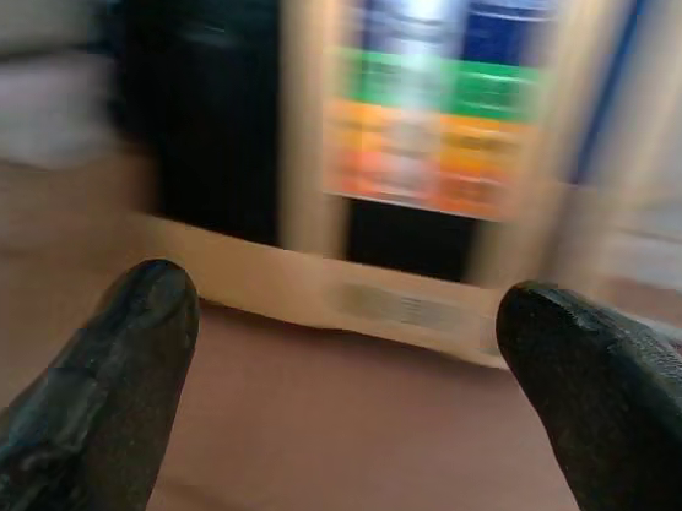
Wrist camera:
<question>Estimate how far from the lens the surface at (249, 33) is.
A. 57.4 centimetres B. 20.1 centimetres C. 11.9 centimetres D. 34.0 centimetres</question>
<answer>B.</answer>
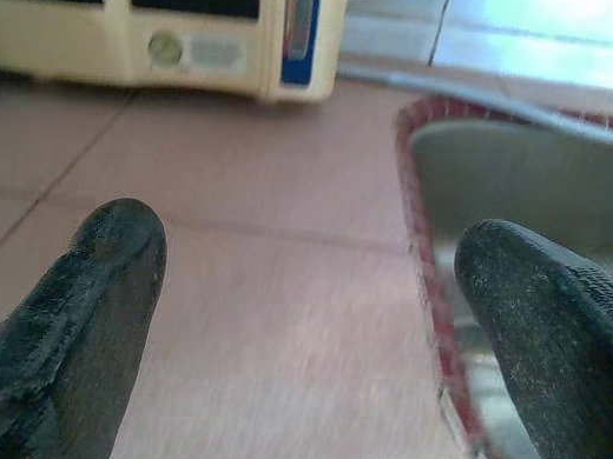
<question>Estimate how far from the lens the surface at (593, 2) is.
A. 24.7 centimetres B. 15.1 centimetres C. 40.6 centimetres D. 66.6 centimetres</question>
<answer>C.</answer>
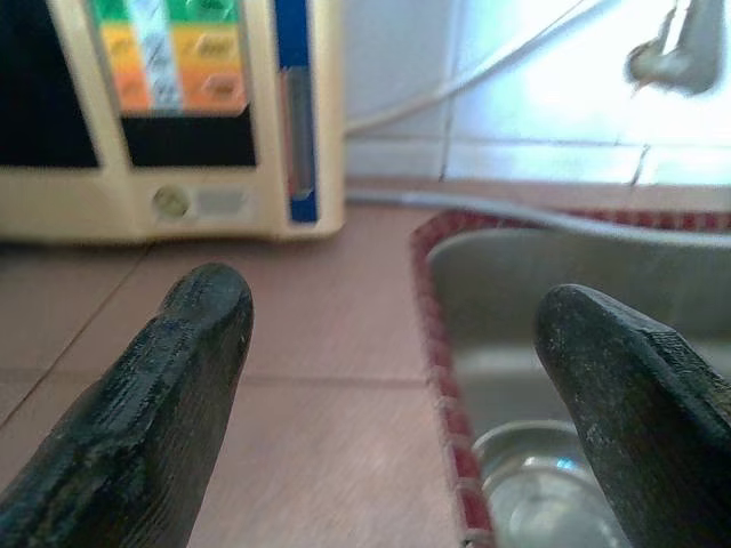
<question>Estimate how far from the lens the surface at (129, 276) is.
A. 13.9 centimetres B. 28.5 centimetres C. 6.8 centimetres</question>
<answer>B.</answer>
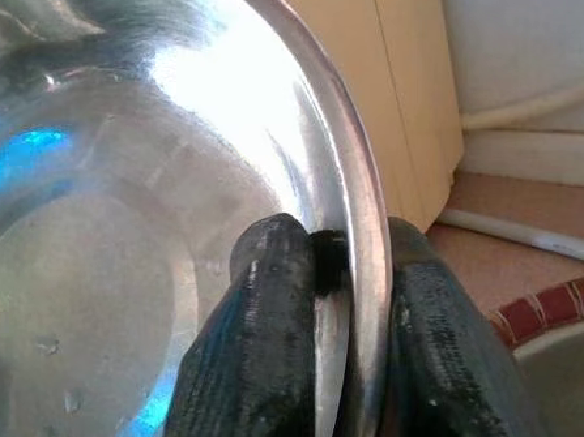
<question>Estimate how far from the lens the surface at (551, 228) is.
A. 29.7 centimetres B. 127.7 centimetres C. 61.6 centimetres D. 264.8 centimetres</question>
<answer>A.</answer>
